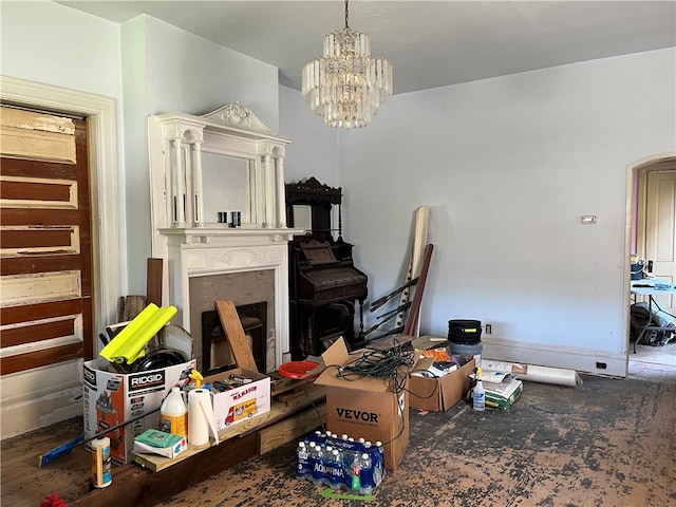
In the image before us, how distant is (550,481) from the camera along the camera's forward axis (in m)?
2.70

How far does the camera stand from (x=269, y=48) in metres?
4.36

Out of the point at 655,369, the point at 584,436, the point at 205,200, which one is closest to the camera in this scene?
the point at 584,436

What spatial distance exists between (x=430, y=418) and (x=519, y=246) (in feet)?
7.72

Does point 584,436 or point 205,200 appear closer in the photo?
point 584,436

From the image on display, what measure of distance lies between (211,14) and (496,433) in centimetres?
353

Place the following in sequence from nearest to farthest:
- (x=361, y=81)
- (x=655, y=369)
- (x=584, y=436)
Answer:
(x=361, y=81)
(x=584, y=436)
(x=655, y=369)

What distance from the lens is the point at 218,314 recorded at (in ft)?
13.1

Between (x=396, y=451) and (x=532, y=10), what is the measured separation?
315cm

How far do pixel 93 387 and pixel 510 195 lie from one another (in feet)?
13.6

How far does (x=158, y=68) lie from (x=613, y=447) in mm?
4036

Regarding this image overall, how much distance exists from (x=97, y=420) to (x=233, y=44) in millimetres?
3094

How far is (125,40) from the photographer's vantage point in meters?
3.81

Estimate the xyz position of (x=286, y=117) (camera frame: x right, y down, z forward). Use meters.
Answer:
(-0.56, -1.48, 5.54)

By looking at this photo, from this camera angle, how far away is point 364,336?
6.00 meters

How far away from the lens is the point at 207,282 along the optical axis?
158 inches

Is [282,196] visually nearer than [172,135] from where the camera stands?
No

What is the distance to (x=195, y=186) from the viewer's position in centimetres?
389

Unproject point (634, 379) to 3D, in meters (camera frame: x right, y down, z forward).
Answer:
(2.67, 1.14, 4.57)

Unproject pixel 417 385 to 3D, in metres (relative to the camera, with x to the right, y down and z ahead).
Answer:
(0.60, 0.98, 3.80)

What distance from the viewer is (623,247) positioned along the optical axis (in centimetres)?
467

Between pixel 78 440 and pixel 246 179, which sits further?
pixel 246 179

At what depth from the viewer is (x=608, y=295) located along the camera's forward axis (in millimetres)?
4758
